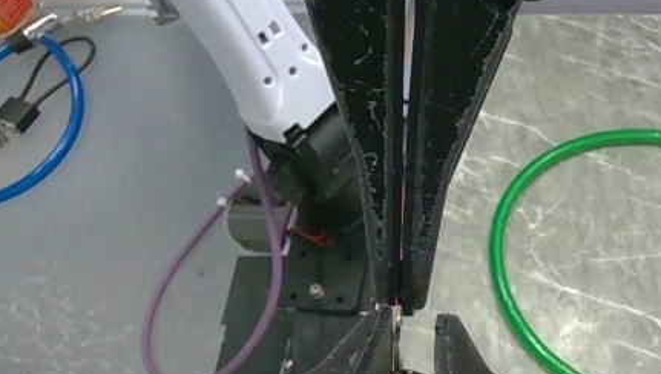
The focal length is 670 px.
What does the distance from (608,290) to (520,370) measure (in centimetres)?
9.8

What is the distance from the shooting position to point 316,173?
18.96 inches

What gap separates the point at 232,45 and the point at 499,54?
0.330 metres

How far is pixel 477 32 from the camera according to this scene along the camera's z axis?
0.376 feet

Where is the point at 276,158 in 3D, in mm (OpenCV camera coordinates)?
(-36, -19, 494)

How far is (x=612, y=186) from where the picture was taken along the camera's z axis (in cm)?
55.6

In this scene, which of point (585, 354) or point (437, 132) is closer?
point (437, 132)

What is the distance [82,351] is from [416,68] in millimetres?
541

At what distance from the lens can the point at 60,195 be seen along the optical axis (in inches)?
27.40

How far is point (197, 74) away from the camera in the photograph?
2.455 ft

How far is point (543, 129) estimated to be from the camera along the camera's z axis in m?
0.608

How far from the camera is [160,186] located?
0.670 metres

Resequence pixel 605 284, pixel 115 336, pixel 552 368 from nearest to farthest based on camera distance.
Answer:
pixel 552 368 < pixel 605 284 < pixel 115 336

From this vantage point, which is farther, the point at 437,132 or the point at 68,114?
the point at 68,114

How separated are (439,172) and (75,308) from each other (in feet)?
1.808

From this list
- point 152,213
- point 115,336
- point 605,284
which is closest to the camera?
point 605,284

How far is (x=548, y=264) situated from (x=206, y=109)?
1.252 feet

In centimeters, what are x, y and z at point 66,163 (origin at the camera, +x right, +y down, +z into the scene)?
(-25.9, -2.1, 71.9)

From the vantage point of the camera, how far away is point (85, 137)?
2.408 ft

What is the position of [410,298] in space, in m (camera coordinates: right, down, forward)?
(0.018, 0.025, 0.150)

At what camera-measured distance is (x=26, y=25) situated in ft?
2.807

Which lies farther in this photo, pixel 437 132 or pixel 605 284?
pixel 605 284

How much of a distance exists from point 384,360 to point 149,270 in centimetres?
52.3
